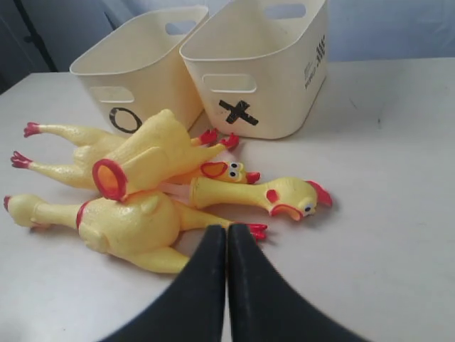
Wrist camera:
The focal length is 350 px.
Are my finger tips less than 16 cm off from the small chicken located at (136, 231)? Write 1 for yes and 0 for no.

0

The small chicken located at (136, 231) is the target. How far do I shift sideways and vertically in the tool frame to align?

left by 9.2 cm and down by 13.3 cm

